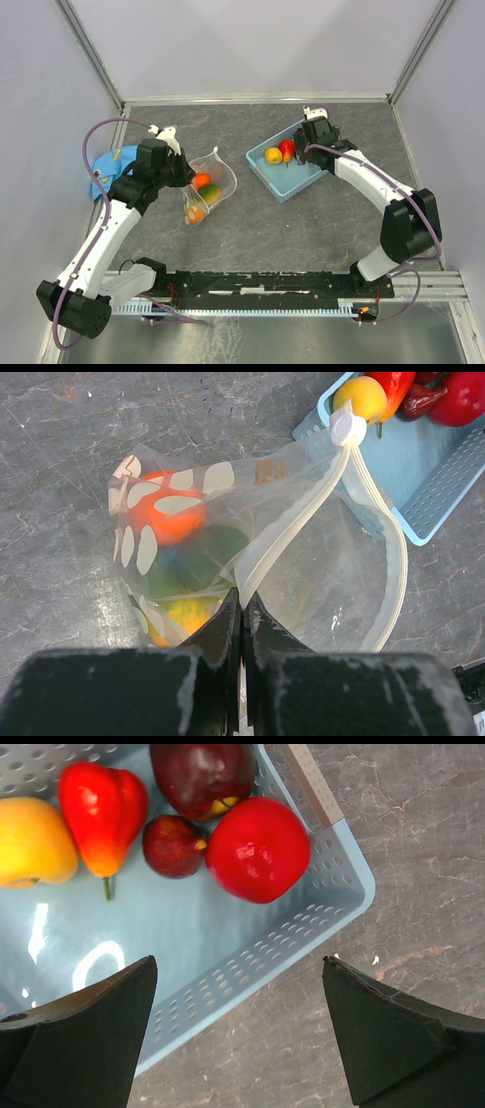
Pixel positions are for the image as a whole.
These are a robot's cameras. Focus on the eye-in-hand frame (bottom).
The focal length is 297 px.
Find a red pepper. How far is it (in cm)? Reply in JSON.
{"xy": [102, 804], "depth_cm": 19.3}
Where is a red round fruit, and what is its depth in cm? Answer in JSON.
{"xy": [258, 848], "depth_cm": 20.0}
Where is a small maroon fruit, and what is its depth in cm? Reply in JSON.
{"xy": [170, 845], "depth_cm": 22.0}
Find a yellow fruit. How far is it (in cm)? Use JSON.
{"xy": [30, 843], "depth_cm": 18.7}
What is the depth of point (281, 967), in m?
0.202
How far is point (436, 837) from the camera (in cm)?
32.2
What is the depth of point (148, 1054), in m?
0.192
